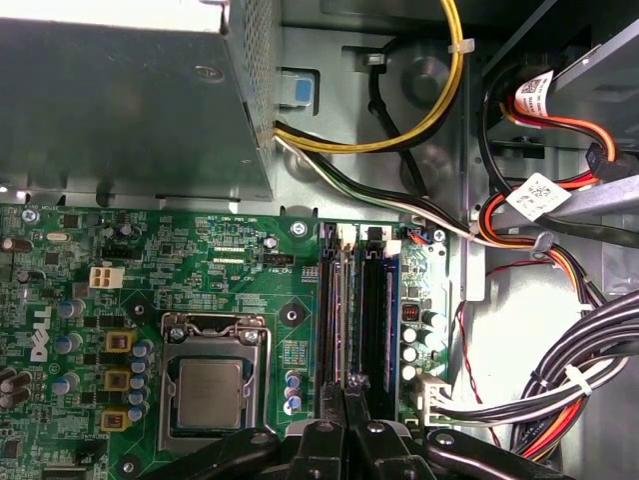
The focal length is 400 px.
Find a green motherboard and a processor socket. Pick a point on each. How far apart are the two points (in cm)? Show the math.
Green motherboard: pixel (231, 260), depth ≈ 19.8 cm
Processor socket: pixel (212, 391), depth ≈ 18.8 cm
Gap in the image plane ≈ 6.2 cm
Depth gap = 19.8 - 18.8 = 1.0 cm
Straight-line distance = √(gap in the image plane² + depth gap²) = √(6.2² + 1.0²) = 6.3 cm
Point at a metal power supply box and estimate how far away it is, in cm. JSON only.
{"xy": [121, 100], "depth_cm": 8.8}
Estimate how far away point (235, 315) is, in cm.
19.5
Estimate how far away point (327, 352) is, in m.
0.19
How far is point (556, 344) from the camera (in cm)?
16.3
